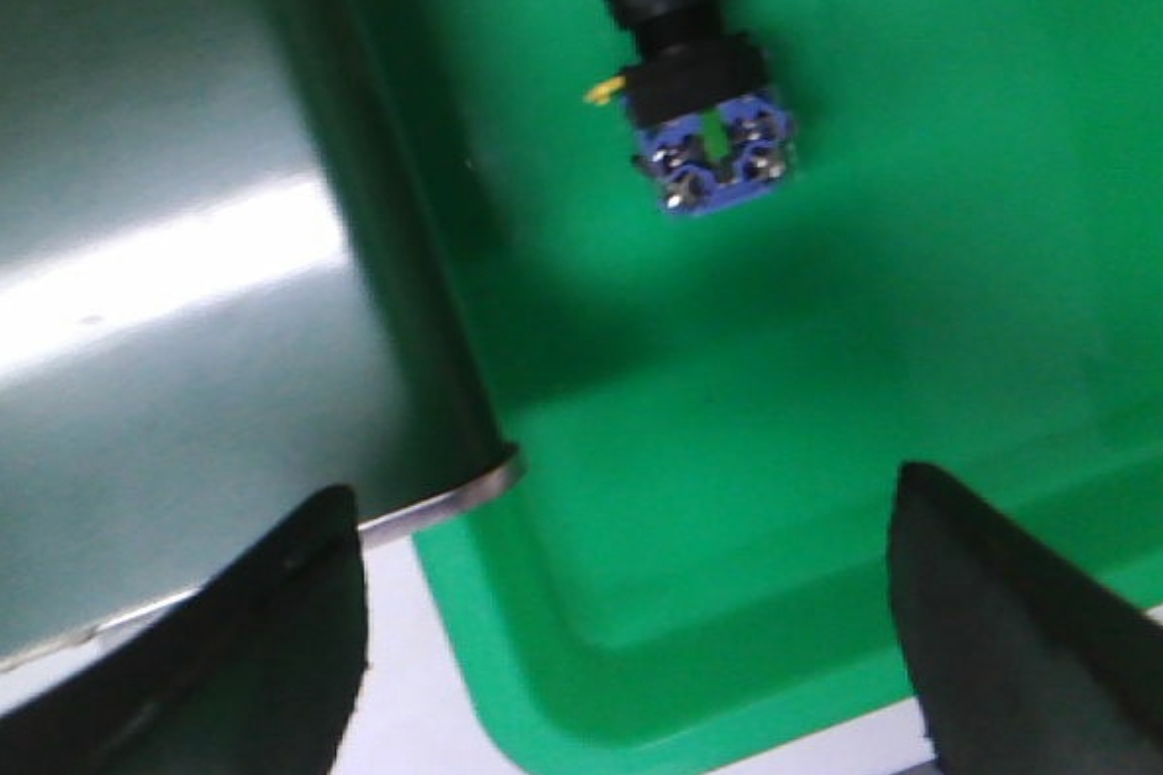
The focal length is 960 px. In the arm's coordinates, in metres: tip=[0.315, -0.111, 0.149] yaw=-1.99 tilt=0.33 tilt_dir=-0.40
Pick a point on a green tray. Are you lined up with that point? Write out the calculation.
Green tray: pixel (994, 284)
Where the gripper would land: (636, 394)
Offset right in the picture ≈ 0.094 m
Offset up in the picture ≈ 0.025 m
Picture right, in the arm's axes = (cos(yaw), sin(yaw)) = (cos(-1.99), sin(-1.99)) = (-0.407, -0.913)
Picture up, in the arm's axes = (-sin(yaw), cos(yaw)) = (0.913, -0.407)
Move = offset right × picture right + offset up × picture up = 0.094 × (-0.407, -0.913) + 0.025 × (0.913, -0.407) = (-0.015, -0.096) m
Target = tip + move = (0.315, -0.111) + (-0.015, -0.096) = (0.300, -0.207) m
Distance to move = √((-0.015)² + (-0.096)²) = 0.097 m
Lined up (within 0.02 m)? 0.097 ≥ 0.02, so no
